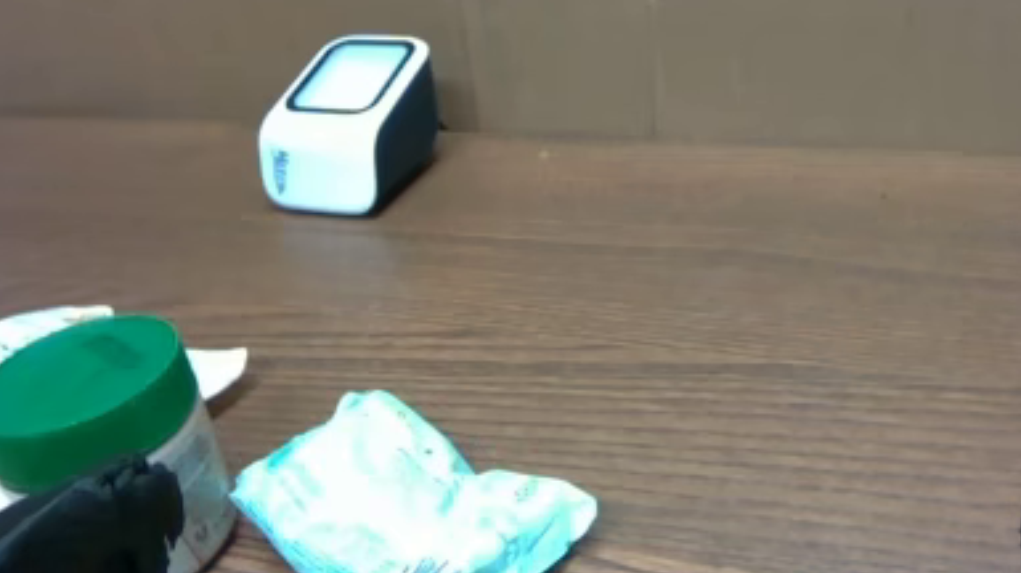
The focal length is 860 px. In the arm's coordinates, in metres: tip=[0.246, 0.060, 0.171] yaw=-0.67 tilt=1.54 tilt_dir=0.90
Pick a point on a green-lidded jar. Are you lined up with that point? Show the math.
Green-lidded jar: at (88, 399)
Going straight down, the gripper lands: below the picture
Offset right in the picture ≈ -0.181 m
Offset up in the picture ≈ 0.148 m
Picture right, in the arm's axes = (cos(yaw), sin(yaw)) = (cos(-0.67), sin(-0.67)) = (0.784, -0.621)
Picture up, in the arm's axes = (-sin(yaw), cos(yaw)) = (0.621, 0.784)
Move = offset right × picture right + offset up × picture up = -0.181 × (0.784, -0.621) + 0.148 × (0.621, 0.784) = (-0.050, 0.228) m
Target = tip + move = (0.246, 0.060) + (-0.050, 0.228) = (0.196, 0.288) m
Length of the move = √((-0.050)² + 0.228²) = 0.233 m
Lined up (within 0.02 m)? 0.233 ≥ 0.02, so no
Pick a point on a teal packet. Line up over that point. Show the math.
Teal packet: at (420, 542)
Going straight down, the gripper lands: below the picture
Offset right in the picture ≈ -0.079 m
Offset up in the picture ≈ 0.138 m
Picture right, in the arm's axes = (cos(yaw), sin(yaw)) = (cos(-0.67), sin(-0.67)) = (0.784, -0.621)
Picture up, in the arm's axes = (-sin(yaw), cos(yaw)) = (0.621, 0.784)
Move = offset right × picture right + offset up × picture up = -0.079 × (0.784, -0.621) + 0.138 × (0.621, 0.784) = (0.024, 0.157) m
Target = tip + move = (0.246, 0.060) + (0.024, 0.157) = (0.270, 0.217) m
Length of the move = √(0.024² + 0.157²) = 0.159 m
Lined up already (within 0.02 m)? 0.159 ≥ 0.02, so no
